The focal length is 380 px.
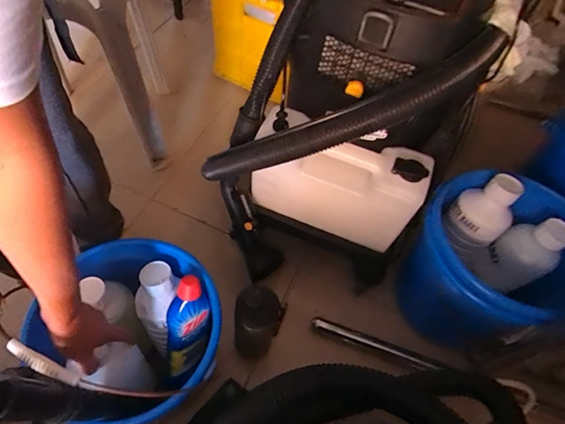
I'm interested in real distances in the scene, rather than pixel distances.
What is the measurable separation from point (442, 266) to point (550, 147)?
35.4 centimetres

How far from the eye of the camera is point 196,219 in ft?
2.91

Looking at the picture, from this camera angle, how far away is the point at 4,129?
24.8cm

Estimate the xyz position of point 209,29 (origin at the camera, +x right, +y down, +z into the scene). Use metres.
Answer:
(-0.384, -0.952, 1.943)

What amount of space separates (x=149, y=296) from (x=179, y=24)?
117.1 centimetres

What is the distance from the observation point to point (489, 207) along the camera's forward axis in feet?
2.15

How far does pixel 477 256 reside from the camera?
0.74 metres

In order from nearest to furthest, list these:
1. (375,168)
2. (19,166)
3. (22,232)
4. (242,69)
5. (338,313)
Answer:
(19,166) → (22,232) → (375,168) → (338,313) → (242,69)

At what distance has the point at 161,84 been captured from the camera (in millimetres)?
1073

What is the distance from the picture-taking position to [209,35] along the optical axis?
6.497 ft

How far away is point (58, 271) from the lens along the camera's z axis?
1.123ft

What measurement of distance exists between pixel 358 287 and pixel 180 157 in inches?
22.77

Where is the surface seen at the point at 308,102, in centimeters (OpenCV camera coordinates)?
(4.2, -18.3, 63.3)

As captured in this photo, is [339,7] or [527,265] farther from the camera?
[527,265]

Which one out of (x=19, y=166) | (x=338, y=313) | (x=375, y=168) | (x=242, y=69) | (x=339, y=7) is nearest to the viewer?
(x=19, y=166)

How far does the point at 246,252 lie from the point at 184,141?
451 mm

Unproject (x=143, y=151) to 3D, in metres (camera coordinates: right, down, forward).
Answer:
(-0.338, -0.147, 0.889)

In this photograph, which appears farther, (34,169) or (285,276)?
(285,276)

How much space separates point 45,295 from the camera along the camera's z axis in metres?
0.36

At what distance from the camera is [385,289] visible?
84.7cm

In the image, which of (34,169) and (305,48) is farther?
(305,48)

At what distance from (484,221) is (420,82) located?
0.947ft

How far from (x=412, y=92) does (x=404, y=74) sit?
0.176 ft
